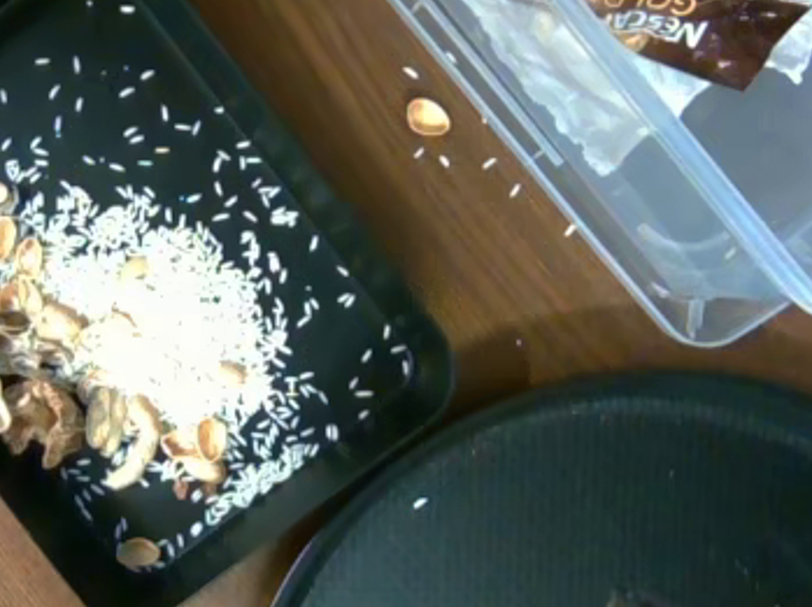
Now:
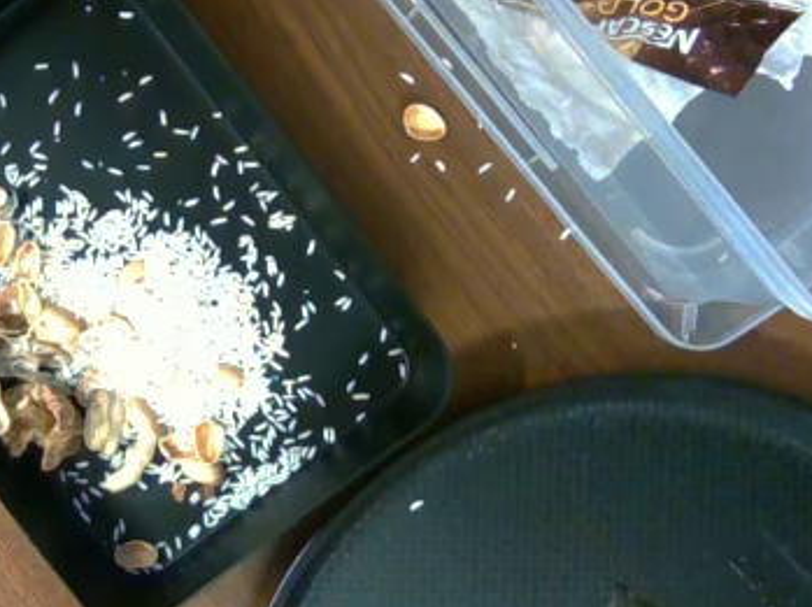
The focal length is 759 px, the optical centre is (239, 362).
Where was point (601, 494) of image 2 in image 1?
[606, 492]
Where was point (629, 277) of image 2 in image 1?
[634, 274]
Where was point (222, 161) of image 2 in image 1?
[224, 157]
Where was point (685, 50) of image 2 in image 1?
[692, 43]
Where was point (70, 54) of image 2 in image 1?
[71, 49]
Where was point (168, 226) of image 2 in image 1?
[170, 222]
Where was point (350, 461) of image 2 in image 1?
[353, 459]
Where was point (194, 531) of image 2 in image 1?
[196, 529]
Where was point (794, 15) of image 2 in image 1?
[803, 8]
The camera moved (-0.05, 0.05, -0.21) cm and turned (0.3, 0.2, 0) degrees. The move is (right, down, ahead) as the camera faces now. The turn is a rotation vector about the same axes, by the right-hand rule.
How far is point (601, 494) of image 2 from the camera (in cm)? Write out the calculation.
In image 1: (606, 492)
Lens distortion: small
With the camera's turn undone = (606, 492) rotated by (-0.3, -0.2, 0) degrees = (603, 496)
Parallax in x = 603 - 601 = 2 px, too small to triangulate
Depth by eye ≈ 35.0 cm
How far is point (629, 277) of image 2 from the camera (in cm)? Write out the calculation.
In image 1: (634, 274)
Lens distortion: small
With the camera's turn undone = (634, 274) rotated by (-0.3, -0.2, 0) degrees = (630, 278)
Parallax in x = 630 - 629 = 1 px, too small to triangulate
Depth by eye ≈ 34.5 cm
